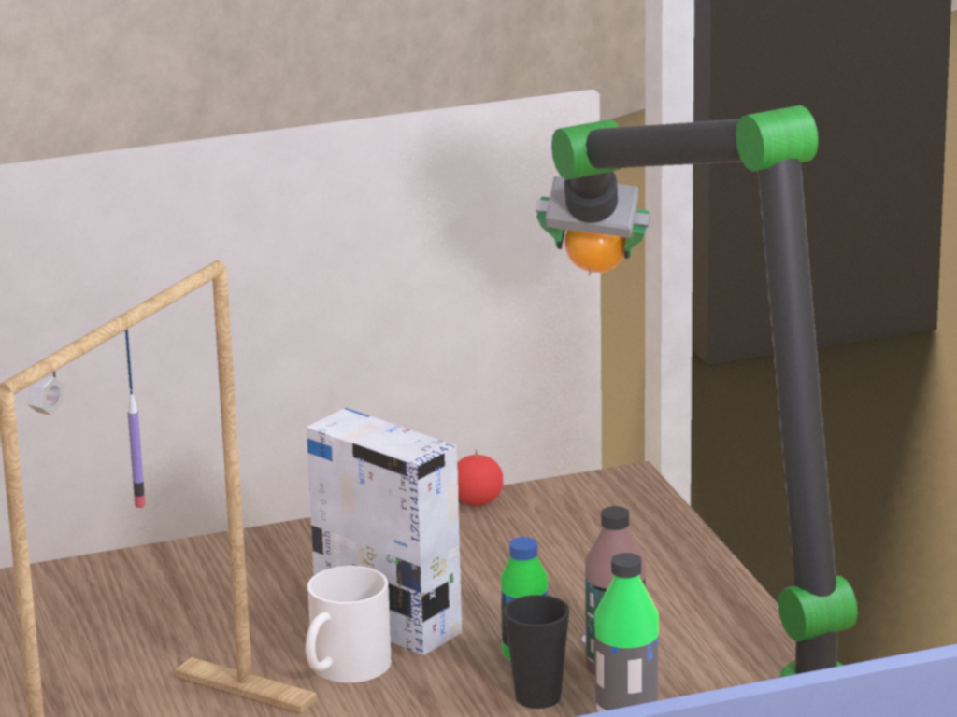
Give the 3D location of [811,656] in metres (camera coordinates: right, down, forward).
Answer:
(0.339, 0.304, 2.966)

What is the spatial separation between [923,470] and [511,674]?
7.333 ft

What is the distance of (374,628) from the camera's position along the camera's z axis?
3.054 metres

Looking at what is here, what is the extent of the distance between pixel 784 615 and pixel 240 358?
0.869m

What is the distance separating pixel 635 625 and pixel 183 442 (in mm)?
875

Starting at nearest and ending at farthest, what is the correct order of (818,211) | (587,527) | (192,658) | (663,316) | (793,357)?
(793,357) → (192,658) → (587,527) → (663,316) → (818,211)

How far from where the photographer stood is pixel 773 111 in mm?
2848

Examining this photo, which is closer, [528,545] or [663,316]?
[528,545]

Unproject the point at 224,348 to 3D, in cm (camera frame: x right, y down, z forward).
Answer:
(-25.2, -1.0, 289.4)

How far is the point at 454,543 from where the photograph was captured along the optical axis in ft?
10.203

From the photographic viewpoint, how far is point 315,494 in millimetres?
3148

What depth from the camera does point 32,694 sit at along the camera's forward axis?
2723 mm

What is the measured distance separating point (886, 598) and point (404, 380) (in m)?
1.399

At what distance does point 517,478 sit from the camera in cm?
372.7

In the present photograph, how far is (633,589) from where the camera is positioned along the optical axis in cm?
287.1

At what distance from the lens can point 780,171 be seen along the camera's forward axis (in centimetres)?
284.4

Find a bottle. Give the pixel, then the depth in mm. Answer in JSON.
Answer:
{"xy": [626, 639], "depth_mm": 2874}

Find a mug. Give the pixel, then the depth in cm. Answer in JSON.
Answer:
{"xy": [349, 624], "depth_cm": 304.0}

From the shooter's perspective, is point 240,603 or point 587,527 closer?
point 240,603
